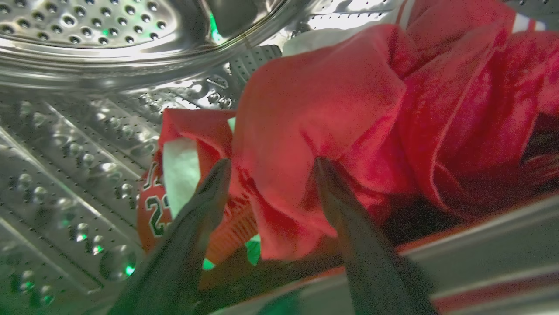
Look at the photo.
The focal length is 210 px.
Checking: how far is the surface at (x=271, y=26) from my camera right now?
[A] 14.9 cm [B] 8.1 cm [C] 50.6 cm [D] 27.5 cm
D
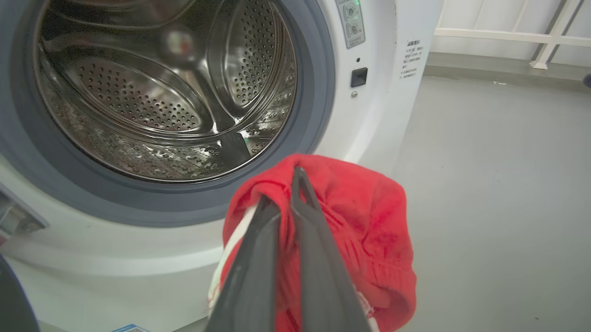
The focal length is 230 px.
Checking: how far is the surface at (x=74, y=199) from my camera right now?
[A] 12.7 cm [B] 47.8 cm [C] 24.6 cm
C
